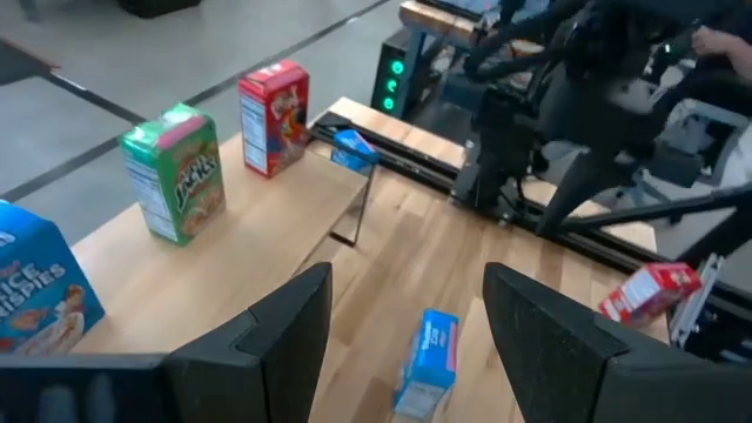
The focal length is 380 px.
fingertip-to-blue cereal box at <51, 309> distance - 30 centimeters
